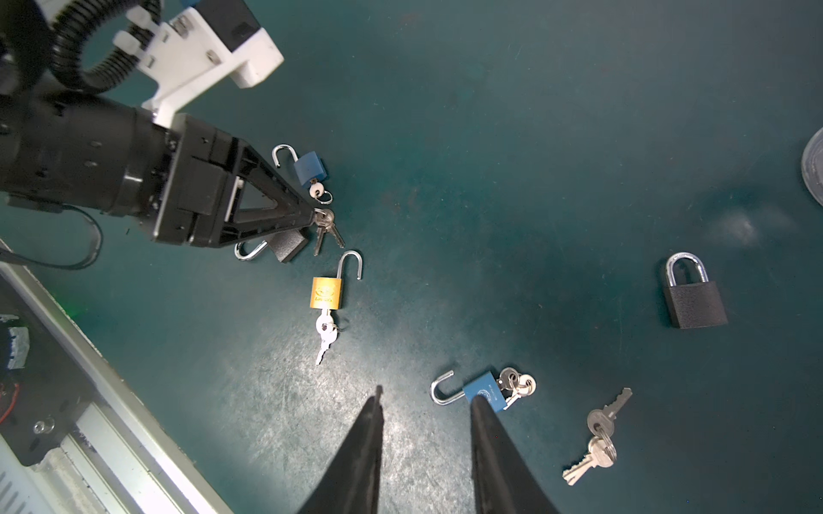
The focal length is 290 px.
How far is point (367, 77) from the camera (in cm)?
29.3
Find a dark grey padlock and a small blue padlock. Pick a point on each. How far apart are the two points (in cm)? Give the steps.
Dark grey padlock: pixel (692, 300), depth ≈ 20.5 cm
Small blue padlock: pixel (512, 382), depth ≈ 21.4 cm
Offset in the image plane ≈ 13.7 cm
Depth offset = 21.4 - 20.5 = 0.9 cm
Distance = √(offset in the image plane² + depth offset²) = √(13.7² + 0.9²) = 13.7 cm
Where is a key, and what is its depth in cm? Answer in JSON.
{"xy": [601, 416], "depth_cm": 20.5}
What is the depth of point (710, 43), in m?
0.257
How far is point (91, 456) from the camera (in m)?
0.246
